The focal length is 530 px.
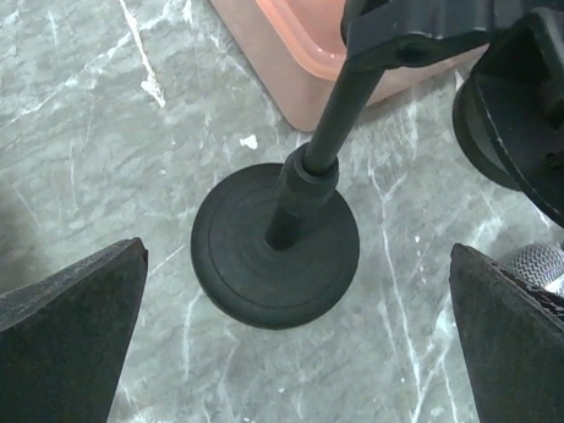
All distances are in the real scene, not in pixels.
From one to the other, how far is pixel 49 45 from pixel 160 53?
7.6 centimetres

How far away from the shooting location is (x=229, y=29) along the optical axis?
40.0cm

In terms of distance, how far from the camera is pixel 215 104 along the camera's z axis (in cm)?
38.1

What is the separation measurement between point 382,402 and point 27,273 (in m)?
0.234

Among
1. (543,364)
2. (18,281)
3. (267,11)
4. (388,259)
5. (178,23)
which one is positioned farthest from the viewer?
(178,23)

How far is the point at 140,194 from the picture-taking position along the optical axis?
0.355 meters

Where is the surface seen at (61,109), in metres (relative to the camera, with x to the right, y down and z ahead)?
(-0.149, -0.070, 0.365)

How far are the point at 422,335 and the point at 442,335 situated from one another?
1.4 centimetres

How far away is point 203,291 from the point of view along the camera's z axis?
341mm

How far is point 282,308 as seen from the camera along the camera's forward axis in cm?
33.3

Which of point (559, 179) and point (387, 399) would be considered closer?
point (559, 179)

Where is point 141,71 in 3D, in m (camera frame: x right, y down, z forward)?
(-0.100, -0.100, 0.381)

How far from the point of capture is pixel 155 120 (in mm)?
371

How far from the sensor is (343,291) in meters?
0.347

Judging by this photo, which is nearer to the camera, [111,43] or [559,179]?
[559,179]

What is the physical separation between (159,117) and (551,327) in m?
0.326

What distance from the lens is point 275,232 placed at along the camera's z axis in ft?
1.023

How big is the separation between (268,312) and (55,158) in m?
0.172

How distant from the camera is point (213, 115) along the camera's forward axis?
378mm

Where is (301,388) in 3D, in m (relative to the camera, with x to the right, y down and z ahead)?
(0.013, 0.110, 0.332)

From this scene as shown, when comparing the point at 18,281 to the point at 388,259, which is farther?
the point at 388,259

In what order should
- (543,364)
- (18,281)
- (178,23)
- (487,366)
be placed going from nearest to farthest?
1. (543,364)
2. (487,366)
3. (18,281)
4. (178,23)

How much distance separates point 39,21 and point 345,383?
1.076ft
